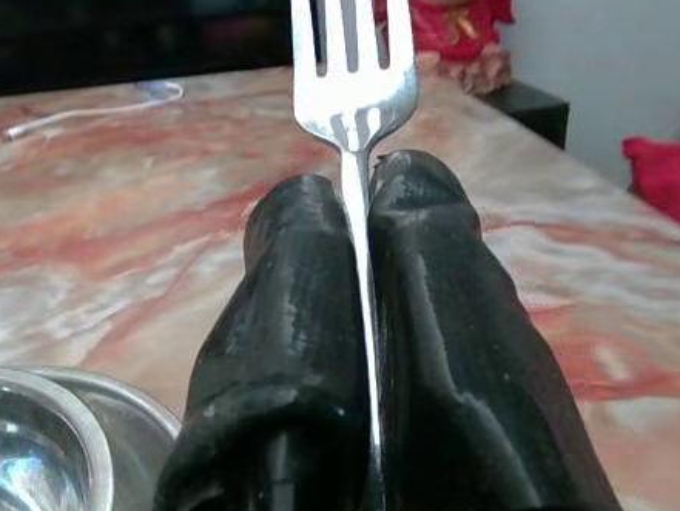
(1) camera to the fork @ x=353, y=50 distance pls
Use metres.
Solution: 0.119
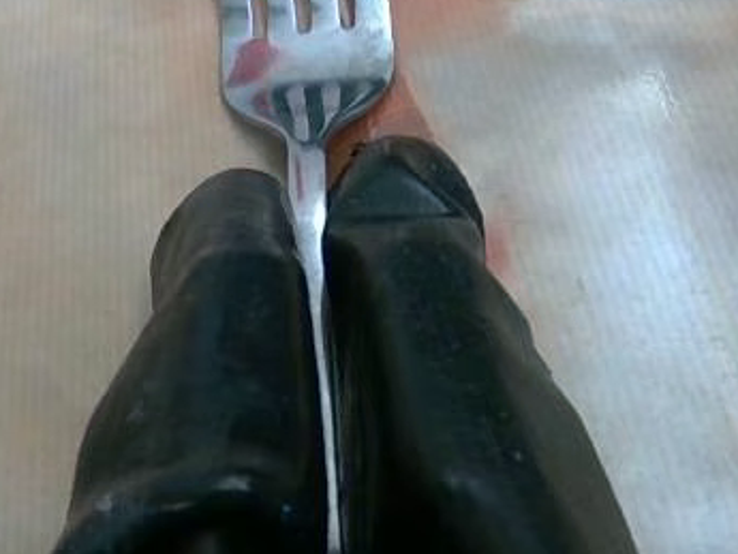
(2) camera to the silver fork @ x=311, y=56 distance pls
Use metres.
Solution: 0.120
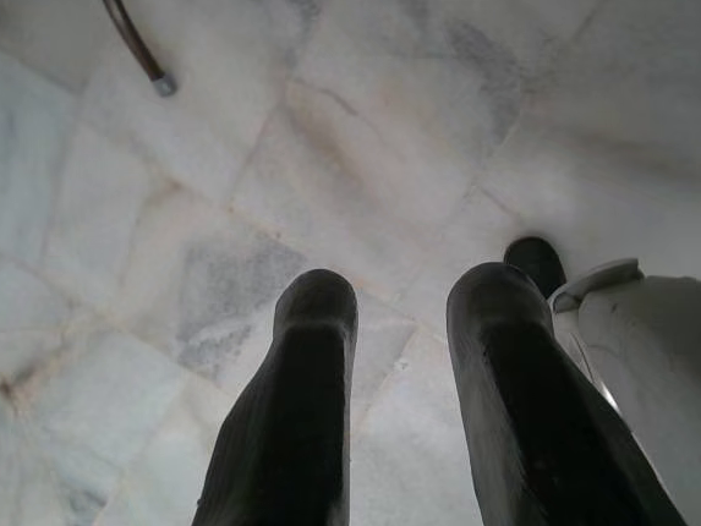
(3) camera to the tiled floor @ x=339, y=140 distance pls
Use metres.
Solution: 0.621
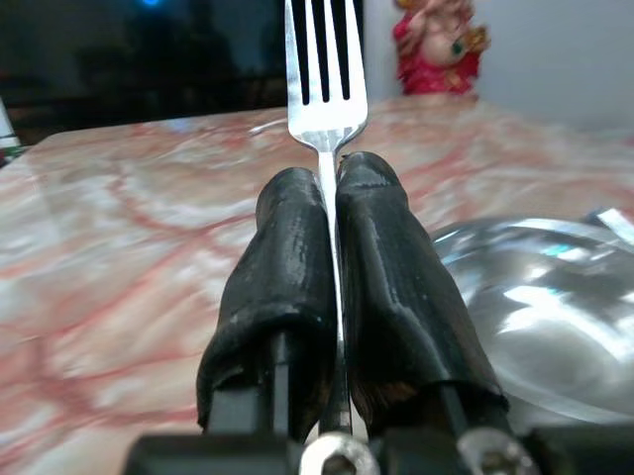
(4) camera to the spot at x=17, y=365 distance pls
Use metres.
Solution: 0.262
